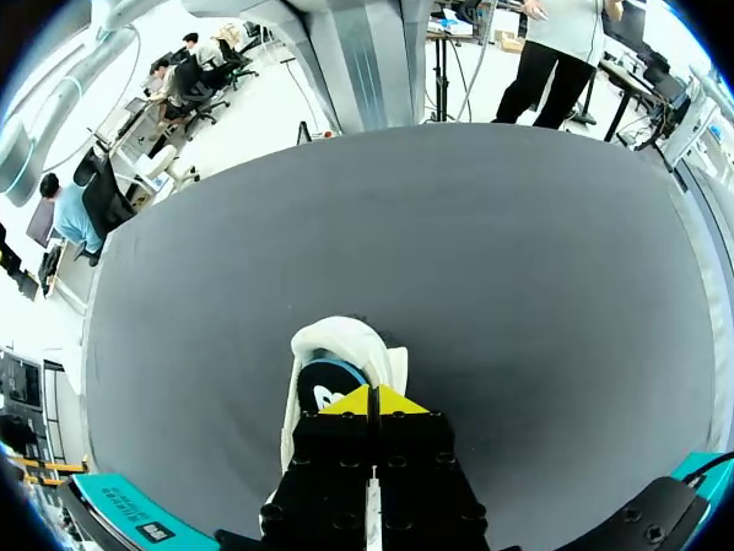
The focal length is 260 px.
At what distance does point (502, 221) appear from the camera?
28.7 cm

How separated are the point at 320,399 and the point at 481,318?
180 millimetres

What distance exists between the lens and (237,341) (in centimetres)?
28.9

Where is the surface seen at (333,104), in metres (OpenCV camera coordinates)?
(-0.104, -0.512, 0.652)

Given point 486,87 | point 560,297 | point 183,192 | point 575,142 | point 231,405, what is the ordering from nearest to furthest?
point 560,297 → point 231,405 → point 575,142 → point 183,192 → point 486,87

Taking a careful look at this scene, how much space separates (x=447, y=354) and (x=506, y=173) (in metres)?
0.27

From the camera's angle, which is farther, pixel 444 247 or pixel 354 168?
pixel 354 168

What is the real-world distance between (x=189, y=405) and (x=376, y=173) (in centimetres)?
42.4

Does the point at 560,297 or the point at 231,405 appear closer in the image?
the point at 560,297

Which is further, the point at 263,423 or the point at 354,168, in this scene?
the point at 354,168

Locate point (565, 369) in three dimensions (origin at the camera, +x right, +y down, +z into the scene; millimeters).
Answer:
(213, 99, 205)

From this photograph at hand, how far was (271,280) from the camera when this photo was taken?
31.2cm

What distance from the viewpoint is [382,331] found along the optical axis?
0.861 feet

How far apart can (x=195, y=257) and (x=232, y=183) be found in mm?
152

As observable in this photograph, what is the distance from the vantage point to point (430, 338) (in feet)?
0.82

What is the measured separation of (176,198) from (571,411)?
2.558 ft

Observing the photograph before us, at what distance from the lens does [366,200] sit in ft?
1.09

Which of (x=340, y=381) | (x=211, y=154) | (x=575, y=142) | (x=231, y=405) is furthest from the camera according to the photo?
(x=211, y=154)

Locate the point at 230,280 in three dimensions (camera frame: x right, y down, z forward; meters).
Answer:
(-0.191, 0.005, 0.327)

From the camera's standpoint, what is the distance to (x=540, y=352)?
0.22m

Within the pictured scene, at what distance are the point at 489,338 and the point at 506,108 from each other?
54.00 inches

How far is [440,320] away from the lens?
10.06 inches

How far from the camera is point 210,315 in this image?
312mm
